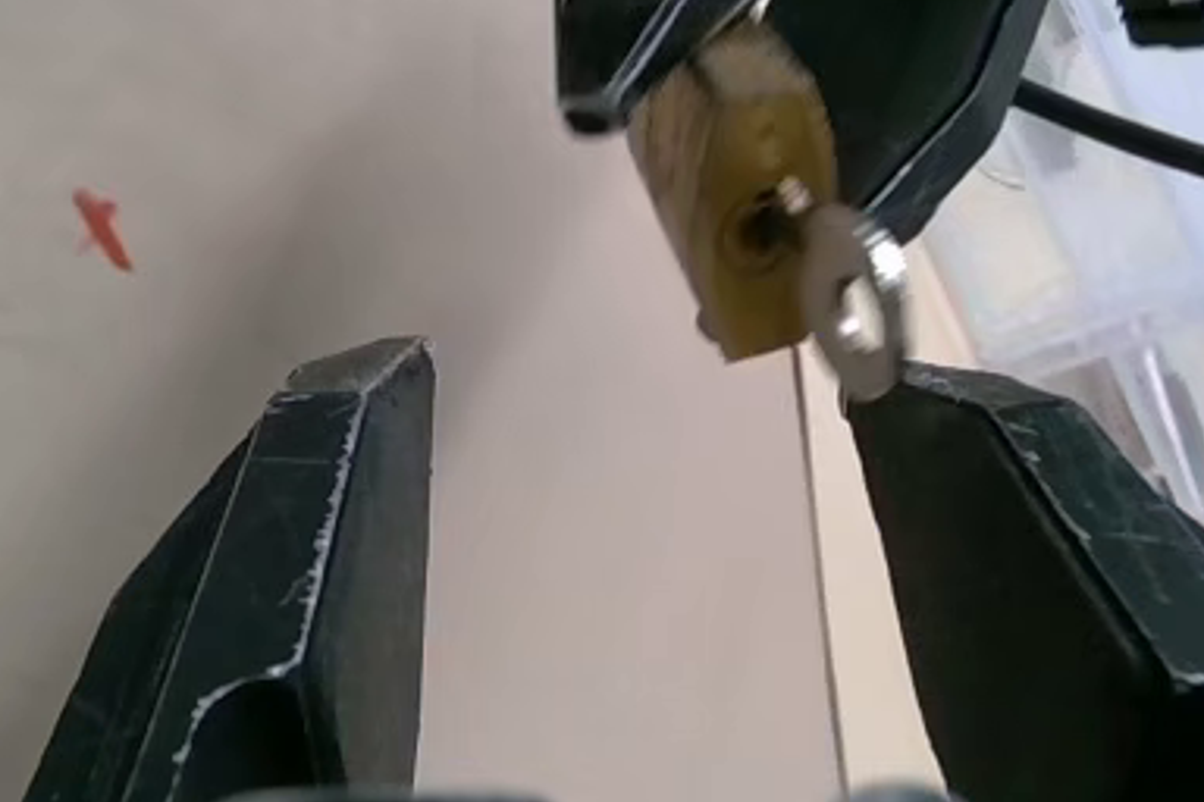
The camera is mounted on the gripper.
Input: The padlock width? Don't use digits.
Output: Fourteen millimetres.
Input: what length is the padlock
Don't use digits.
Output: Twenty-three millimetres.
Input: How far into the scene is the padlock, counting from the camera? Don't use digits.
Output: Ninety millimetres.
